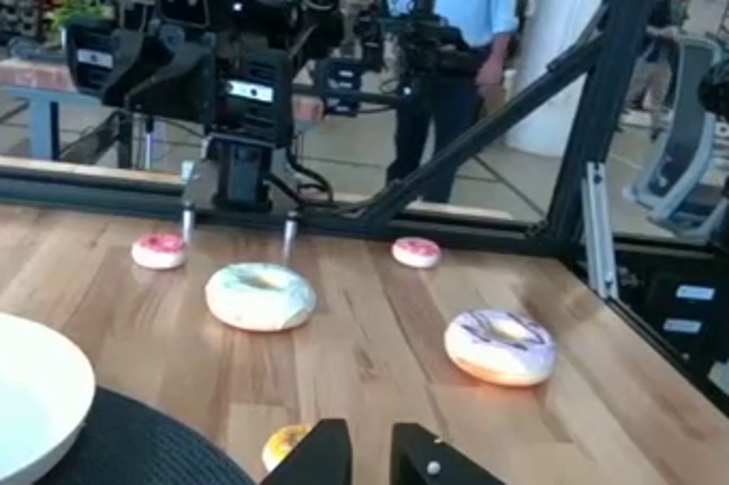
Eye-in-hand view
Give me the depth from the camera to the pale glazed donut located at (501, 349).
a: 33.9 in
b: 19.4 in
b: 19.4 in

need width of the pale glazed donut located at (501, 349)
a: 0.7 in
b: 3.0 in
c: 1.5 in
b: 3.0 in

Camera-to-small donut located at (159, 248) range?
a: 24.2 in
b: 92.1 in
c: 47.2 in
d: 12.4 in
a: 24.2 in

